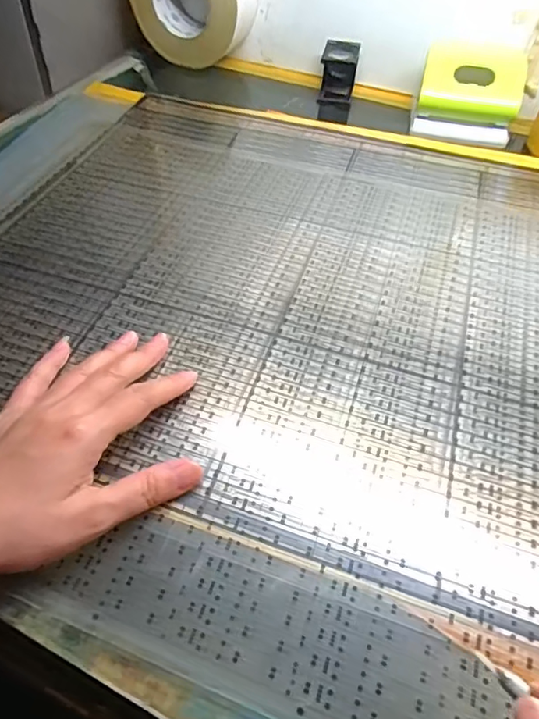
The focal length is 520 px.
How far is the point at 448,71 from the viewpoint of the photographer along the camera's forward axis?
1.767 feet

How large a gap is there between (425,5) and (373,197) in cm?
31.6

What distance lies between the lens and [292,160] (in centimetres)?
51.2

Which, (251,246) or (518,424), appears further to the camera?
(251,246)

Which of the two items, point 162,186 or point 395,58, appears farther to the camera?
point 395,58

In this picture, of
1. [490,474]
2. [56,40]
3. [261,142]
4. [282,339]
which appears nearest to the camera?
[490,474]

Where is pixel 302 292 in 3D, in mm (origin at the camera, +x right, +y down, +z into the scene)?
(24, -50, 385)

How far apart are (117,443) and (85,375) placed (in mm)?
44

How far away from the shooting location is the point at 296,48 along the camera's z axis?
64.6 cm

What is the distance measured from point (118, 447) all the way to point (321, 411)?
0.399 feet

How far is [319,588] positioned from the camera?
0.253 metres

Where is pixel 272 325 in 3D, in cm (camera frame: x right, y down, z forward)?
(0.2, -2.3, 36.0)

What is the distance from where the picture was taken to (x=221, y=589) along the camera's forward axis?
0.251m

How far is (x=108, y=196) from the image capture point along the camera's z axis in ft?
1.511

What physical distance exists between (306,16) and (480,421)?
21.63 inches

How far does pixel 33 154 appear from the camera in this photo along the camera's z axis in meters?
0.498

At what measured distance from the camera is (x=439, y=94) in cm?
53.7

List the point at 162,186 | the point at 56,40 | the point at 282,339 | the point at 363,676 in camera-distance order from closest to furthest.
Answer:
the point at 363,676
the point at 282,339
the point at 162,186
the point at 56,40

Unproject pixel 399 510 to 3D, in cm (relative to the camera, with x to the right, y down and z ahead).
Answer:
(6.8, 7.9, 27.9)

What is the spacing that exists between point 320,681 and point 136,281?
0.280 meters

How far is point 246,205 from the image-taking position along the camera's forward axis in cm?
45.6

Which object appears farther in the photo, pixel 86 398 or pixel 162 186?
pixel 162 186

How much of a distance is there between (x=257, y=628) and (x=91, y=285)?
260 mm
